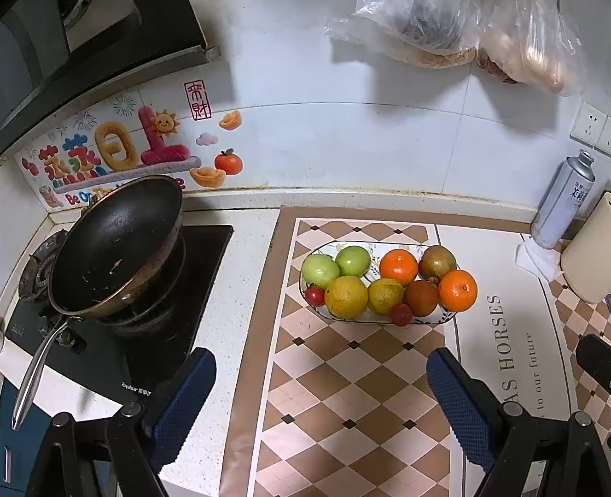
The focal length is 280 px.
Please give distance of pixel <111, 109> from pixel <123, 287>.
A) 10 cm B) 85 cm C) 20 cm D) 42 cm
D
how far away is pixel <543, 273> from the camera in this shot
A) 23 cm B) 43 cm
B
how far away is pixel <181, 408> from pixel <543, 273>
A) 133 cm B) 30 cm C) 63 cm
C
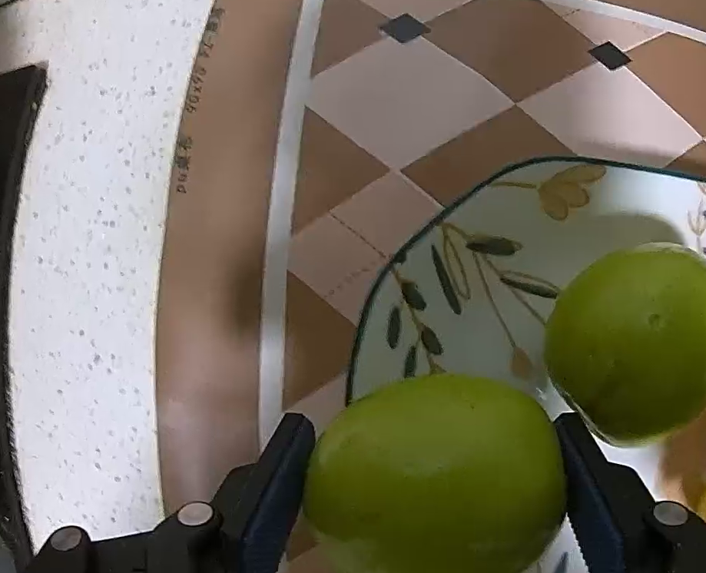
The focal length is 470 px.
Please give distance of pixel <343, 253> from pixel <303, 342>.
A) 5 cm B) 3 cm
B
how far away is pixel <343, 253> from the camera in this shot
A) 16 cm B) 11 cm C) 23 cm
A
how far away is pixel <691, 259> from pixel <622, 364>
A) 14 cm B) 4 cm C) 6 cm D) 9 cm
B
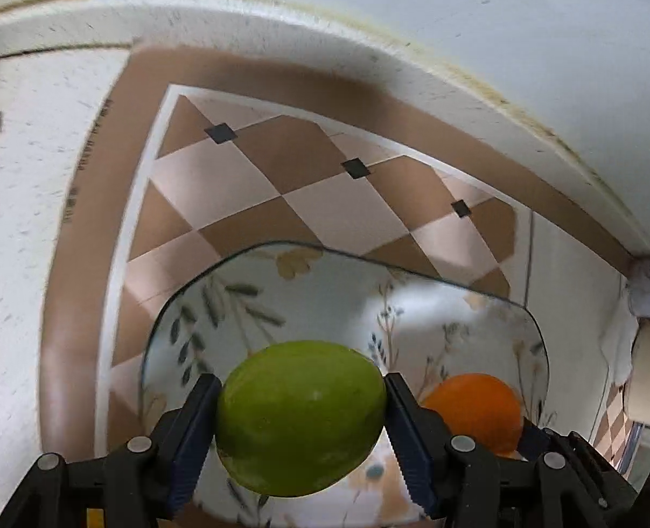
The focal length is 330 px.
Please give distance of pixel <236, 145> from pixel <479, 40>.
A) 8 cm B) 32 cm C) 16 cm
C
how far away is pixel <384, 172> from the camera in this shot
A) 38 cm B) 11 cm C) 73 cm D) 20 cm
D
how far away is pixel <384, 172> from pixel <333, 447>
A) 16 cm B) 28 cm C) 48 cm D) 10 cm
A
